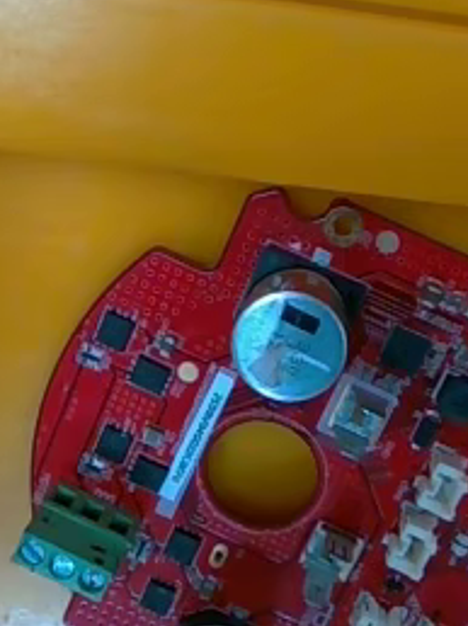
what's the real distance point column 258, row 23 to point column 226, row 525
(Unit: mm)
about 102 mm
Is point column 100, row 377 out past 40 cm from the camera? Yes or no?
no
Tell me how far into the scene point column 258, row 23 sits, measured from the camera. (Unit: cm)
about 7.6 cm
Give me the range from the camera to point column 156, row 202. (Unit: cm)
about 14.8 cm
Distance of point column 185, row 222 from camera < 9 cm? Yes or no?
no
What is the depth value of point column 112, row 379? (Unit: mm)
about 155 mm
